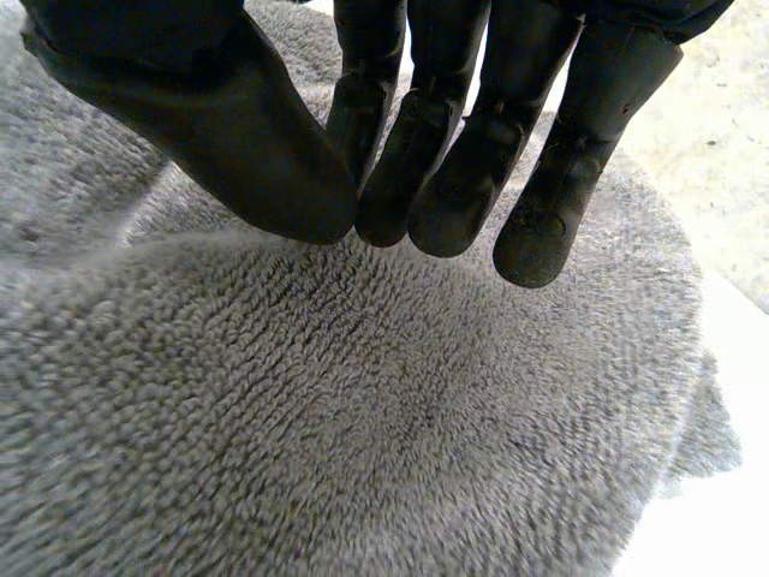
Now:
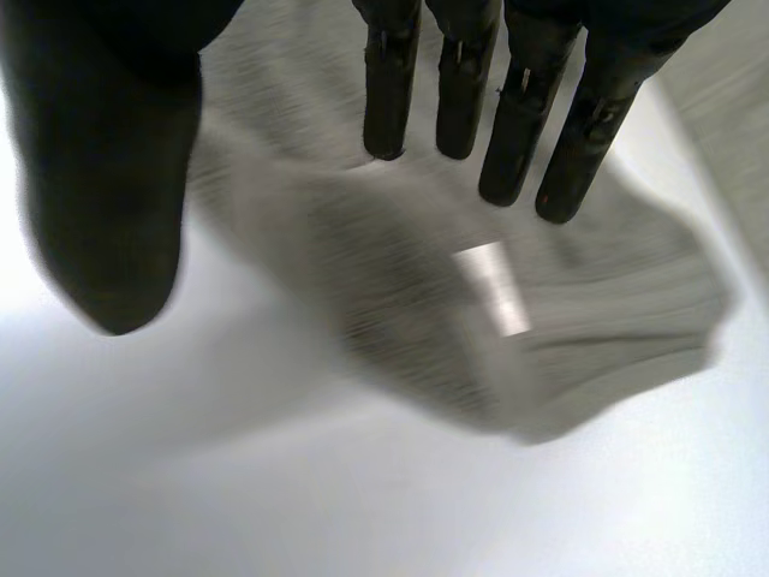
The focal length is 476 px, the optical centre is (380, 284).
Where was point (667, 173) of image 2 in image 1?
out of view
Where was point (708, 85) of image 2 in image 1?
out of view
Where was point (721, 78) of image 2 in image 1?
out of view
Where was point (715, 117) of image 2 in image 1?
out of view
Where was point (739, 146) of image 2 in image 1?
out of view
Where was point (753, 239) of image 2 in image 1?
out of view
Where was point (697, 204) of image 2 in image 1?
out of view
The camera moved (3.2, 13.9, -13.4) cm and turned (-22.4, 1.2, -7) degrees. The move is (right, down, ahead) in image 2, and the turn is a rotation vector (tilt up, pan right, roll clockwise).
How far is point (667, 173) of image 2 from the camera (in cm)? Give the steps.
Same point in image 1: out of view, so can't triangulate
Depth by eye ≈ 54.5 cm
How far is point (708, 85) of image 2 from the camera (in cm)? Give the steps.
Same point in image 1: out of view, so can't triangulate
Depth by eye ≈ 56.9 cm
